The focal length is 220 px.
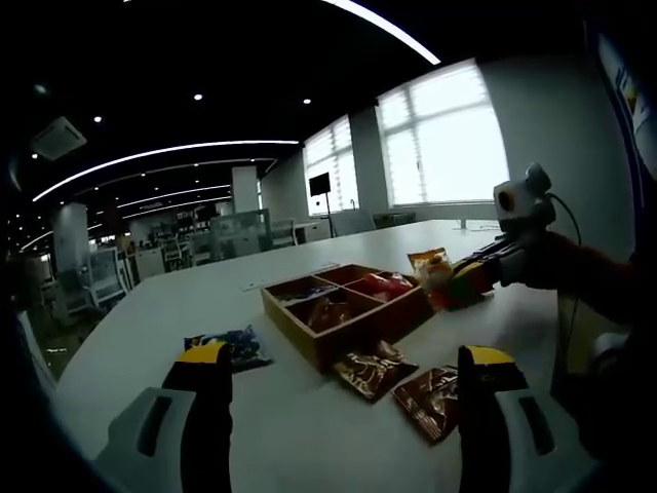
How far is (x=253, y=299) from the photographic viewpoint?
1.407 ft

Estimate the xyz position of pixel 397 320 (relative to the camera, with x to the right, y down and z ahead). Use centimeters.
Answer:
(7.1, 9.2, 25.4)

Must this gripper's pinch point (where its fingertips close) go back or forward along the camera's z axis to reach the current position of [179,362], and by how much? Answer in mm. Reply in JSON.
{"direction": "back", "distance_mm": 58}

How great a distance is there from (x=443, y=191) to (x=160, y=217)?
6762 millimetres

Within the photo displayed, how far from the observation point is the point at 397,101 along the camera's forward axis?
252.0 cm

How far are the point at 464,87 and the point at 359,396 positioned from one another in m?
2.929

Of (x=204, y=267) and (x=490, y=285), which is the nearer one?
(x=490, y=285)

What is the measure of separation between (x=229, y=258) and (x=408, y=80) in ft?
10.006

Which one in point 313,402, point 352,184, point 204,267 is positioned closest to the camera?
point 313,402

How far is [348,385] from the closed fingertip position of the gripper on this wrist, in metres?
0.097

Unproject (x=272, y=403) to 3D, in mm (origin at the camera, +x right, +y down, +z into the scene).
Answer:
(-64, 144, 155)

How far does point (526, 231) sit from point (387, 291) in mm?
209

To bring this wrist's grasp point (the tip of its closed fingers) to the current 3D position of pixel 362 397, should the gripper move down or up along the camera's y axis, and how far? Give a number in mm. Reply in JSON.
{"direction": "down", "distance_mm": 83}

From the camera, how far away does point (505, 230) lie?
223mm

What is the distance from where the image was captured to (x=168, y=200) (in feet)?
15.011

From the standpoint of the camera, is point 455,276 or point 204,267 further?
point 204,267

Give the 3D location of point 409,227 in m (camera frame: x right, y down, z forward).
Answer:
(0.470, -0.144, 1.445)

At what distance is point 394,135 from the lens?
2749 mm

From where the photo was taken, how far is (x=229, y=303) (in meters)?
0.410

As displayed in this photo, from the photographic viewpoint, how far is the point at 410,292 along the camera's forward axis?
0.270m

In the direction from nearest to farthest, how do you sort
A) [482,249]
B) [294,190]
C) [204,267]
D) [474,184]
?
[482,249] → [204,267] → [474,184] → [294,190]

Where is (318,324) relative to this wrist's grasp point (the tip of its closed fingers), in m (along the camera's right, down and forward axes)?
(-0.024, 0.036, 0.111)

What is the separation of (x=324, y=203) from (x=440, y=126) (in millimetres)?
2661

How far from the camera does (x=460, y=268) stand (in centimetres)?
21.6

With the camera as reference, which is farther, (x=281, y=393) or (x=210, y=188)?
(x=210, y=188)

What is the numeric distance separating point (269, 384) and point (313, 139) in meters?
4.845

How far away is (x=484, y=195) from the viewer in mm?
1960
